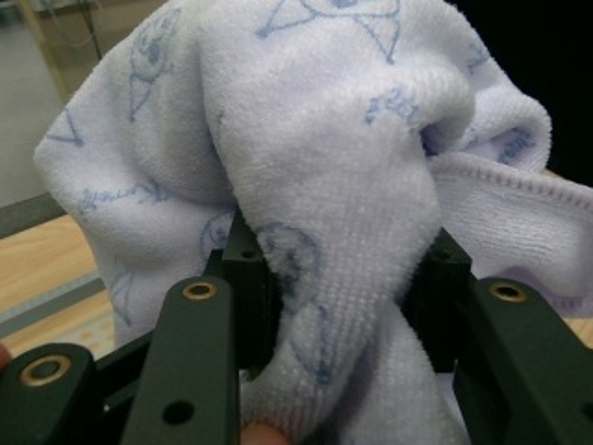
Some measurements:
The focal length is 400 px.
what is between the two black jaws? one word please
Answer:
towel
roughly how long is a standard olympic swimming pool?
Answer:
50 metres
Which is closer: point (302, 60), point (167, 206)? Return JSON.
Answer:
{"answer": "point (302, 60)"}
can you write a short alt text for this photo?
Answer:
a black robotic gripper holds a bunched-up pale towel with blue line drawings on it.
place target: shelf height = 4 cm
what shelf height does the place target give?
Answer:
4 cm
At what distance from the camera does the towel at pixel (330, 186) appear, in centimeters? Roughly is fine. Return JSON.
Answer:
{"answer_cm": 8}
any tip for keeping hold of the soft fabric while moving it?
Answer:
grip a thick fold and move slowly
